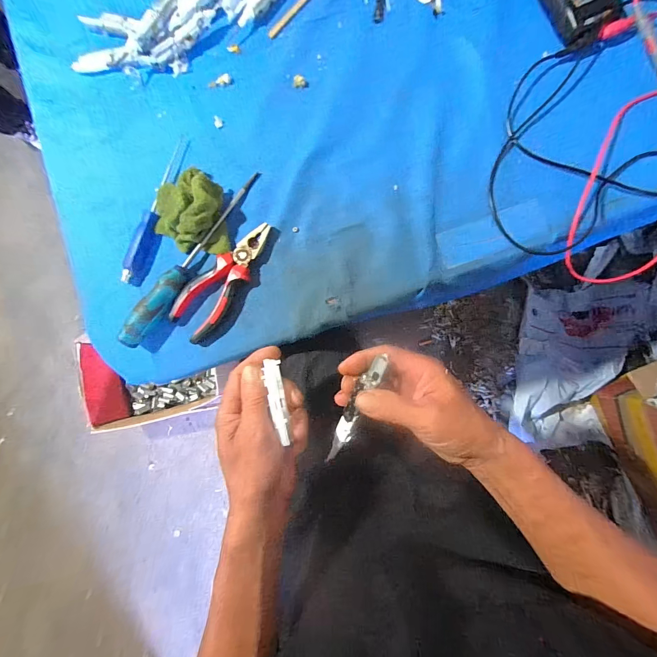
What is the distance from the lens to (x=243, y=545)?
0.28m

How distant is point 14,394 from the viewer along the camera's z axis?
1.14 m

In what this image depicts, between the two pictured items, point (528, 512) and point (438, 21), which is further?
point (438, 21)

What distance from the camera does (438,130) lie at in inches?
14.77

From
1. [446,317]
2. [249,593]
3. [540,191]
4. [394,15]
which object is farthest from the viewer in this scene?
[446,317]

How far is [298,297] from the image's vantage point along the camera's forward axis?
1.251 ft

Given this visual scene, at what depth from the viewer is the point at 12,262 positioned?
1.22 metres

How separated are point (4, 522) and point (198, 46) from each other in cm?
150.8

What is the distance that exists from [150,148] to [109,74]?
11.9 cm

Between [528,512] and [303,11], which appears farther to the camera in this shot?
[303,11]

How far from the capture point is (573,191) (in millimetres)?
347

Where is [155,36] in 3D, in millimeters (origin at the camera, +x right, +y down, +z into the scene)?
(-216, -364, 413)

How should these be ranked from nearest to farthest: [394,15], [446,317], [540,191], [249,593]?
1. [249,593]
2. [540,191]
3. [394,15]
4. [446,317]

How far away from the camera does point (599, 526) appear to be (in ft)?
0.88

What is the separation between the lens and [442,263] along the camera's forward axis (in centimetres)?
36.2

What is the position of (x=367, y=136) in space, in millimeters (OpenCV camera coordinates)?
(46, -226, 390)

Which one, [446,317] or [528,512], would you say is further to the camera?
[446,317]

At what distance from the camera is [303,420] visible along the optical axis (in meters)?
0.31

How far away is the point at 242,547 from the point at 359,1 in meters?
0.60

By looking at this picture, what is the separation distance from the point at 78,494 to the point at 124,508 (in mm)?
250

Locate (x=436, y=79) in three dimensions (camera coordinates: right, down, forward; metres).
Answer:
(0.125, -0.288, 0.383)

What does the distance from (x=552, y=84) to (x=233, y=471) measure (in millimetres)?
515

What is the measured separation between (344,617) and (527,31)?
61.7cm
